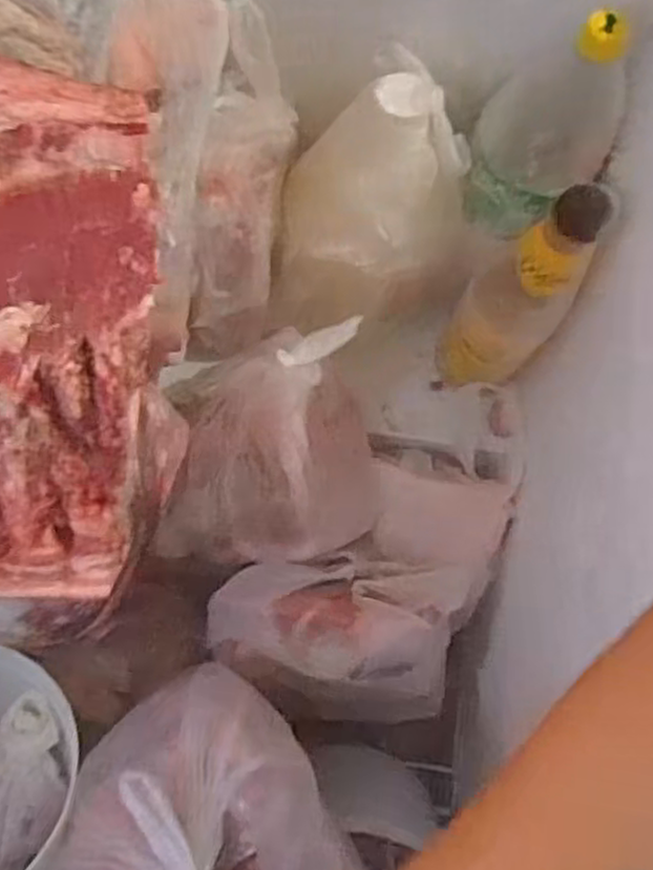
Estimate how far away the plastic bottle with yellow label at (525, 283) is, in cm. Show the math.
Edge pixels: (613, 196), (442, 385)
Actual size ≈ 22.0 cm
Size in pixels = √((613 − 442)² + (385 − 196)²) = 255 px
Focal length ≈ 790 px
Distance from the camera = focal length × actual size / size in pixels = 790 × 22.0 / 255 = 68.2 cm
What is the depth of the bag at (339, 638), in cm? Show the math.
Edge pixels: (209, 601), (463, 624)
Actual size ≈ 21.6 cm
Size in pixels = √((463 − 209)² + (624 − 601)²) = 255 px
Distance from the camera = focal length × actual size / size in pixels = 790 × 21.6 / 255 = 66.9 cm
